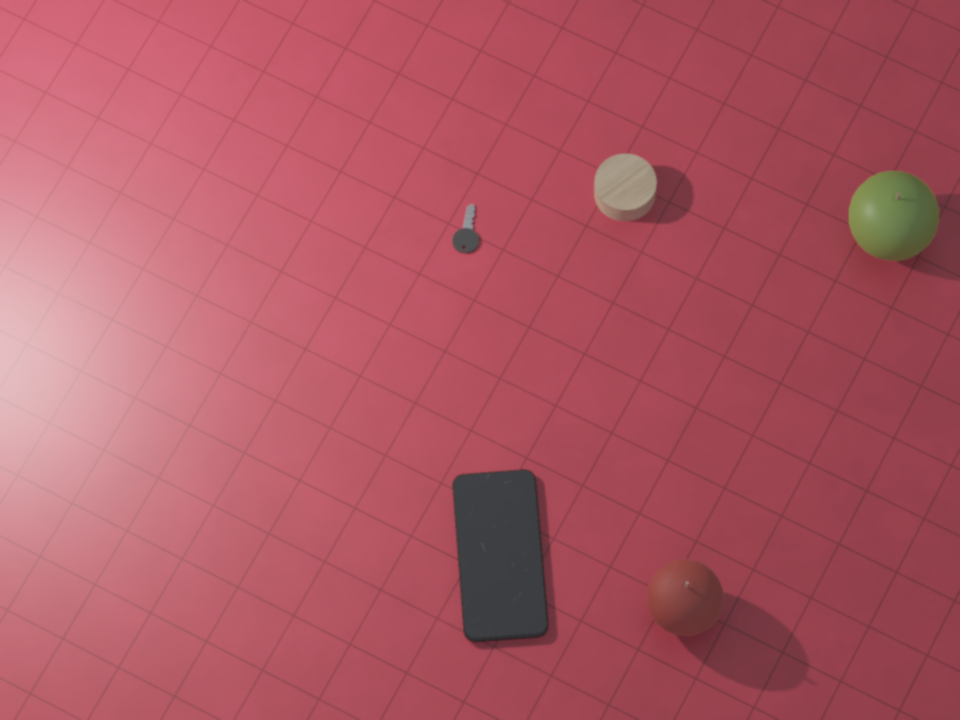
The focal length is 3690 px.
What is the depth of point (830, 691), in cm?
303.0
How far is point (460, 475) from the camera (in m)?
3.095
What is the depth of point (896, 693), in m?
3.029
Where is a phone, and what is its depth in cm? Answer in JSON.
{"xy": [500, 555], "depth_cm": 306.8}
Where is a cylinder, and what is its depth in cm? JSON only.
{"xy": [625, 187], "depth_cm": 317.3}
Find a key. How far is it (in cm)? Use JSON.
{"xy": [466, 234], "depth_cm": 318.1}
